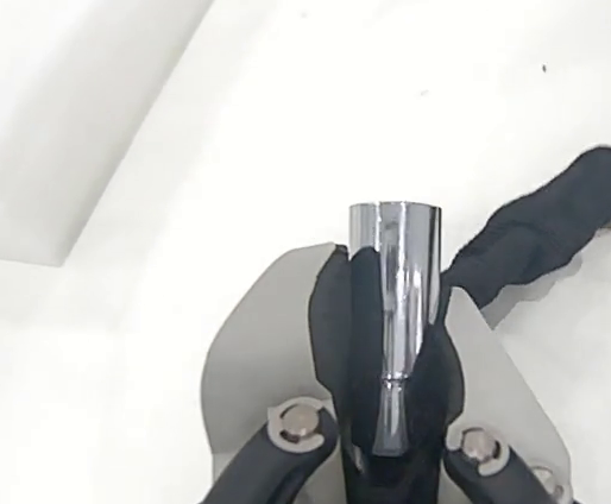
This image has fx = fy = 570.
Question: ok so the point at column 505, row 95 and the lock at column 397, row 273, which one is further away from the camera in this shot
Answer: The point at column 505, row 95 is deeper.

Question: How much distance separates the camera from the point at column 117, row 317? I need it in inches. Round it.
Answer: It's roughly 8 inches from the lens.

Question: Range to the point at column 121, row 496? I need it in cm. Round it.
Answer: About 16 centimeters from the camera.

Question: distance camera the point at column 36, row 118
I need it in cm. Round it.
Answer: 21 centimeters from the camera.

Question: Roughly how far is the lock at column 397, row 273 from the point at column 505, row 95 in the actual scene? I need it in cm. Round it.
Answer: Close to 13 centimeters.

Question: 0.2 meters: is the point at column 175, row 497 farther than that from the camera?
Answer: no

